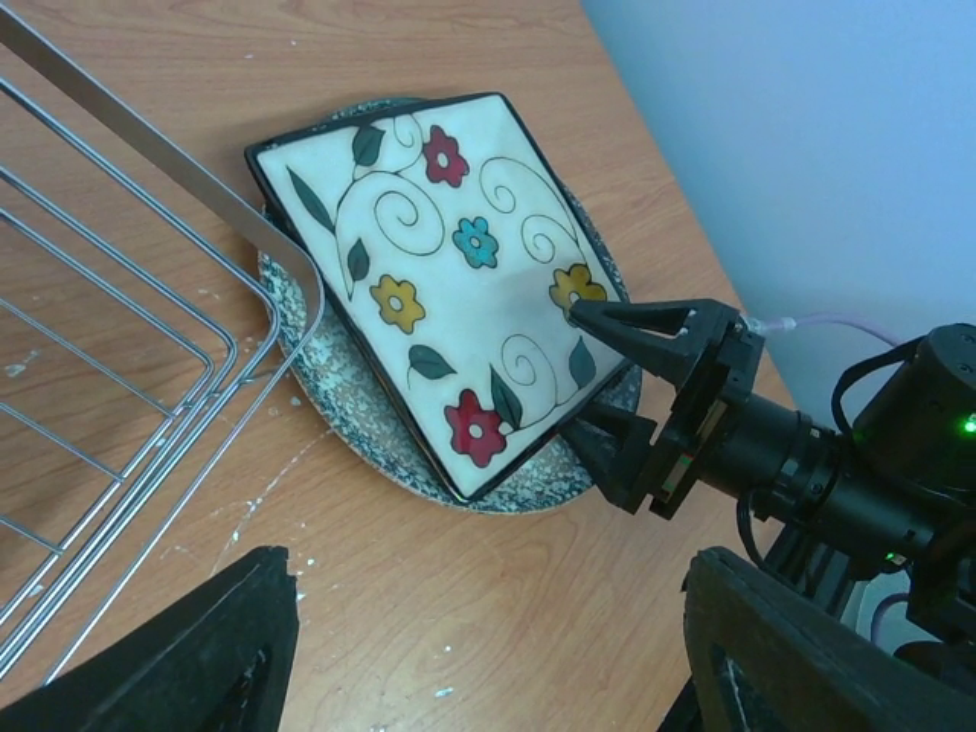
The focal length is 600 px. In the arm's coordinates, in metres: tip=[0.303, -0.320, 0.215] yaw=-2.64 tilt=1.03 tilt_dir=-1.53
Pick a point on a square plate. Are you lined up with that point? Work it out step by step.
Square plate: pixel (432, 214)
Spot straight below the gripper: (198, 621)
Gap right in the picture ≈ 0.083 m
Gap up in the picture ≈ 0.230 m
Picture right, in the arm's axes = (cos(yaw), sin(yaw)) = (cos(-2.64), sin(-2.64)) = (-0.877, -0.481)
Picture up, in the arm's axes = (-sin(yaw), cos(yaw)) = (0.481, -0.877)
Move = gap right · picture right + gap up · picture up = 0.083 · (-0.877, -0.481) + 0.230 · (0.481, -0.877) = (0.038, -0.242) m
New position = tip + move = (0.303, -0.320) + (0.038, -0.242) = (0.341, -0.562) m
Distance to move = √(0.038² + (-0.242)²) = 0.245 m
Lined up (within 0.02 m)? 0.245 ≥ 0.02, so no
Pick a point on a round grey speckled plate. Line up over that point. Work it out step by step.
Round grey speckled plate: pixel (337, 380)
Spot straight below the gripper: (198, 621)
Gap right in the picture ≈ 0.042 m
Gap up in the picture ≈ 0.114 m
Picture right, in the arm's axes = (cos(yaw), sin(yaw)) = (cos(-2.64), sin(-2.64)) = (-0.877, -0.481)
Picture up, in the arm's axes = (-sin(yaw), cos(yaw)) = (0.481, -0.877)
Move = gap right · picture right + gap up · picture up = 0.042 · (-0.877, -0.481) + 0.114 · (0.481, -0.877) = (0.018, -0.120) m
New position = tip + move = (0.303, -0.320) + (0.018, -0.120) = (0.321, -0.440) m
Distance to move = √(0.018² + (-0.120)²) = 0.121 m
Already lined up (within 0.02 m)? 0.121 ≥ 0.02, so no
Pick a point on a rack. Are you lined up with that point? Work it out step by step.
Rack: pixel (177, 334)
Spot straight below the gripper: (198, 621)
Gap right in the picture ≈ -0.034 m
Gap up in the picture ≈ 0.118 m
Picture right, in the arm's axes = (cos(yaw), sin(yaw)) = (cos(-2.64), sin(-2.64)) = (-0.877, -0.481)
Picture up, in the arm's axes = (-sin(yaw), cos(yaw)) = (0.481, -0.877)
Move = gap right · picture right + gap up · picture up = -0.034 · (-0.877, -0.481) + 0.118 · (0.481, -0.877) = (0.087, -0.087) m
New position = tip + move = (0.303, -0.320) + (0.087, -0.087) = (0.390, -0.407) m
Distance to move = √(0.087² + (-0.087)²) = 0.123 m
Lined up (within 0.02 m)? 0.123 ≥ 0.02, so no
